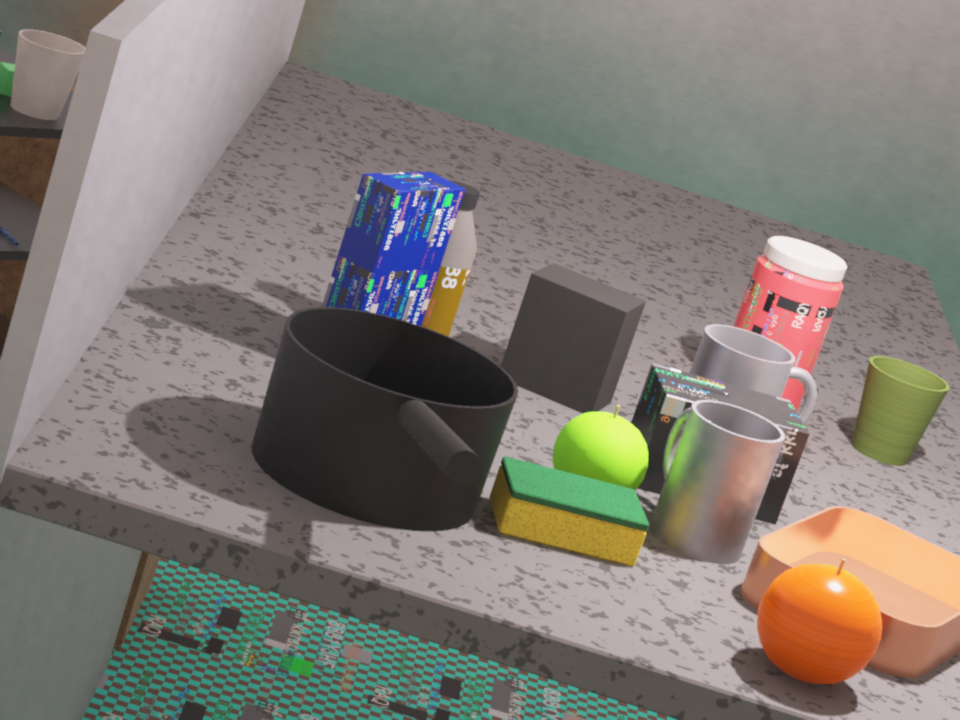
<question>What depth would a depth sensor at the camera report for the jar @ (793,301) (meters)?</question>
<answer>2.32</answer>
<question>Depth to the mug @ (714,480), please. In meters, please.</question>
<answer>1.93</answer>
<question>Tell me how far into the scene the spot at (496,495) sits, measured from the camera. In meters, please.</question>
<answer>1.91</answer>
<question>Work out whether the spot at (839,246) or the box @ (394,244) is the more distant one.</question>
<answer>spot at (839,246)</answer>
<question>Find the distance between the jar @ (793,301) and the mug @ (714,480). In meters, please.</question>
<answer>0.42</answer>
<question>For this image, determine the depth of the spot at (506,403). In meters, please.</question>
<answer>1.84</answer>
